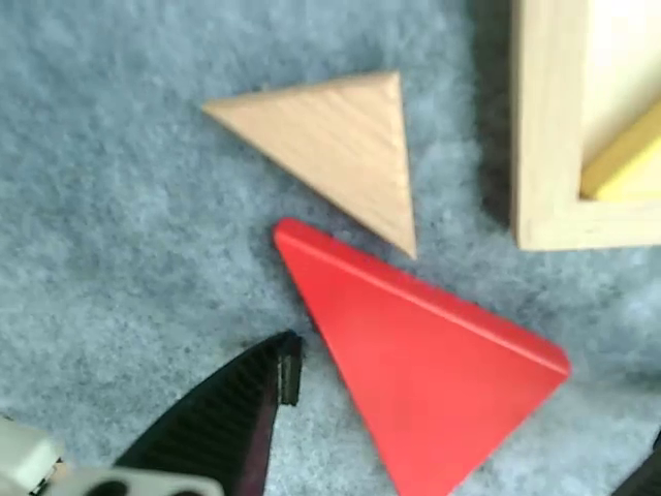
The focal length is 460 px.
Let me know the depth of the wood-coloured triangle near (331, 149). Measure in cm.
about 8.1 centimetres

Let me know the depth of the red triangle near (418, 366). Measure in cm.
about 10.1 centimetres

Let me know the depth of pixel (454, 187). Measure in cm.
about 9.0 centimetres

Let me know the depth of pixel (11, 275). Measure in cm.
about 11.7 centimetres

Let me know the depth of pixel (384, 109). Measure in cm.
about 7.7 centimetres

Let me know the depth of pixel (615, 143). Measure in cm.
about 7.8 centimetres

